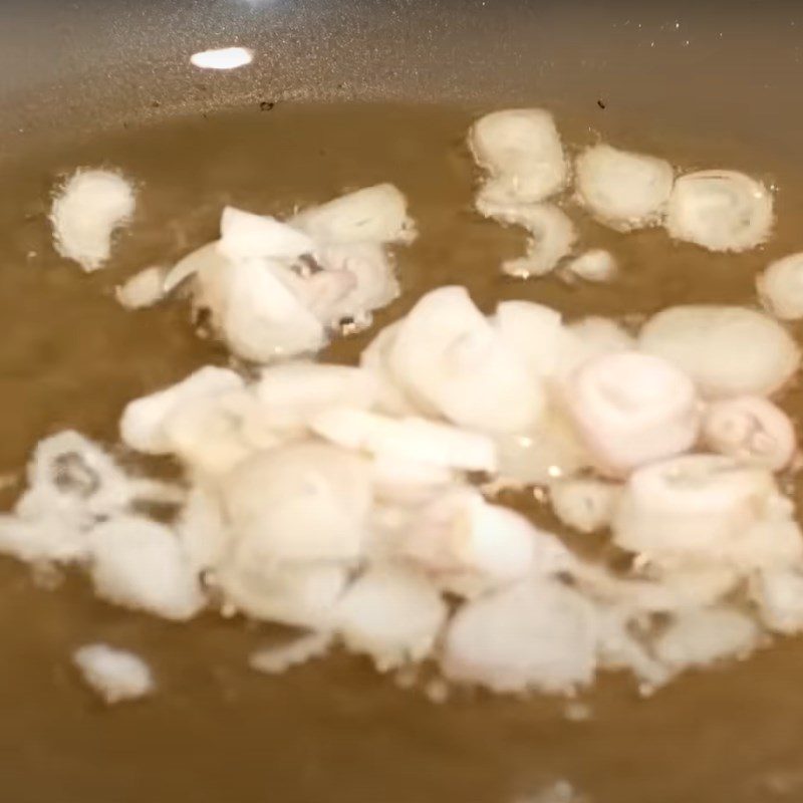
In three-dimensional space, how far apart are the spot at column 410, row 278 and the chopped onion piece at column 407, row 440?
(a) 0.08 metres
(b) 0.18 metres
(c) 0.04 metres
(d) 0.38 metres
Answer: (c) 0.04 metres
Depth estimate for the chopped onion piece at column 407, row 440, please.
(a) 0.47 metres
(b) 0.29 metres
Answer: (b) 0.29 metres
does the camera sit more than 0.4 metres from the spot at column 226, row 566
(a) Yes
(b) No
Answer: (b) No
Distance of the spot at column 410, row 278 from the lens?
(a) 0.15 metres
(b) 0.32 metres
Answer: (b) 0.32 metres
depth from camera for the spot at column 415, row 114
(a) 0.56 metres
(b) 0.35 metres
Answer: (b) 0.35 metres
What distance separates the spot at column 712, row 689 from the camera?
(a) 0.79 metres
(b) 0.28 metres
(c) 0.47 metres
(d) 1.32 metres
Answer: (b) 0.28 metres
